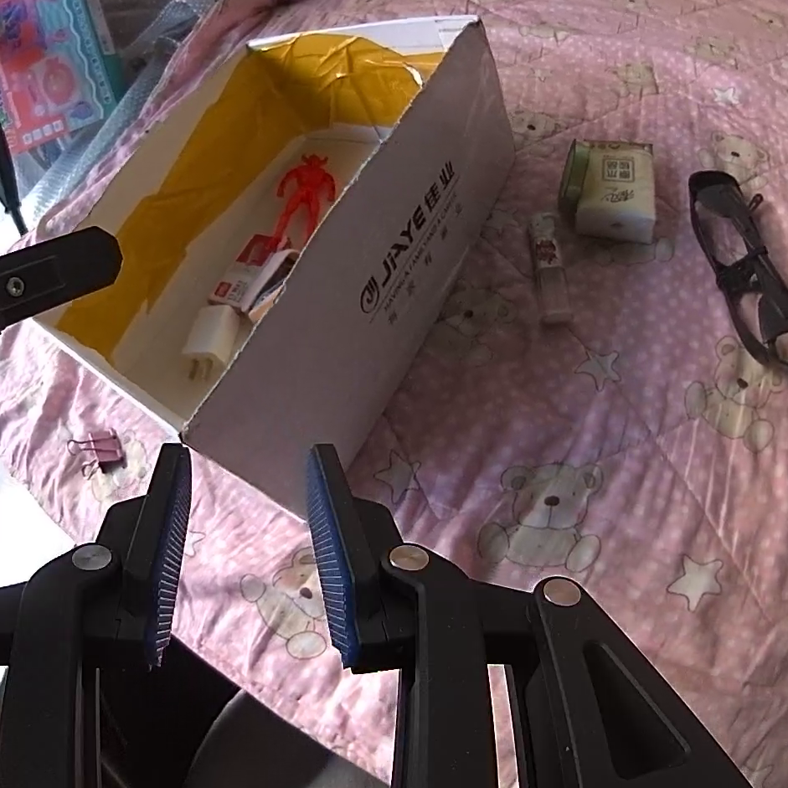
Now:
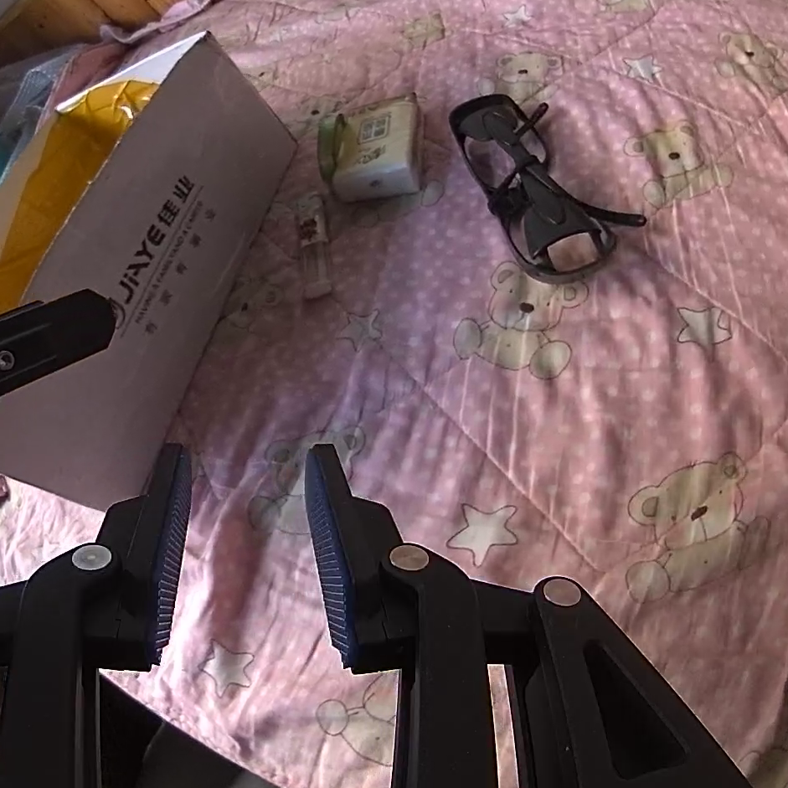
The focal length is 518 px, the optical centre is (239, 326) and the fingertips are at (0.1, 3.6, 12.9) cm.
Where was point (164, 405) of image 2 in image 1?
[379, 404]
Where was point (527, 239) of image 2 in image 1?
[759, 323]
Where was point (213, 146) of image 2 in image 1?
[472, 138]
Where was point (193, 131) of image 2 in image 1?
[463, 116]
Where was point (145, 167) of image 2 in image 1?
[419, 141]
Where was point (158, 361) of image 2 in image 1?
[390, 355]
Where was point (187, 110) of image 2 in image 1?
[461, 94]
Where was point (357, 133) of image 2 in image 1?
[601, 168]
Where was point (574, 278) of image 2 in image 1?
[784, 368]
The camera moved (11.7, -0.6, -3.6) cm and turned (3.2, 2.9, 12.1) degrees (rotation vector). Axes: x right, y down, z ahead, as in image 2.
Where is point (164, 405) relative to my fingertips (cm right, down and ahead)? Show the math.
Same point in image 1: (379, 404)
Lens distortion: small
Without the rotation = (379, 404) rotated by (-3.2, -2.9, -12.1) degrees = (369, 404)
Parallax in x = 369 - 164 = 205 px
Pixels from centre = 369 - 239 = 130 px
Depth = (focal length * move right - pixels from centre * move ahead) / parallax = (518 * 11.7 - 130 * (-3.6)) / 205 = (6060.6 - (-468)) / 205 = 6528.6 / 205 = 31.8 cm
Right of the camera: about -4.7 cm
Down from the camera: about 5.0 cm
From the fingertips = (right, down, depth) - fingertips = (-4.7, 5.0, 31.8) - (0.1, 3.6, 12.9) = (-4.8, 1.4, 18.9) cm
Between the fingers? no
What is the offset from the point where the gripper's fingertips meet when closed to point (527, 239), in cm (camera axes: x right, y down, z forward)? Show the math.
Same point in image 1: (759, 323)
Lens distortion: too large to triangulate
Estimated depth: about 20.8 cm
Right of the camera: about 13.2 cm
Down from the camera: about -4.0 cm
From the fingertips = (right, down, depth) - fingertips = (13.2, -4.0, 20.8) - (0.1, 3.6, 12.9) = (13.1, -7.6, 7.9) cm
Between the fingers? no
